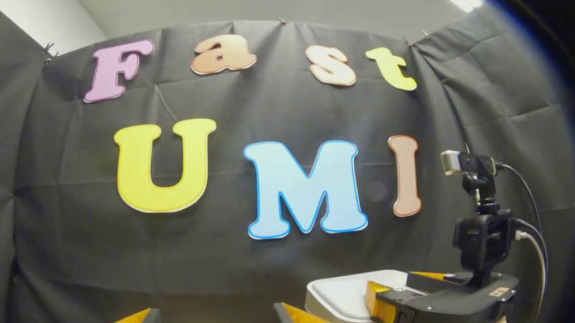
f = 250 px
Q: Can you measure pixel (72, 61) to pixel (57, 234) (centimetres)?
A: Close to 93.3 cm.
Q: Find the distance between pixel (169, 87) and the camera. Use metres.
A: Looks like 0.796 m.
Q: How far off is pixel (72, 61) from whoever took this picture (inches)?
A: About 29.8 in.
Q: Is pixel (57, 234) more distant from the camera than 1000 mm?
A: no
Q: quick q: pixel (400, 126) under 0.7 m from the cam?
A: no
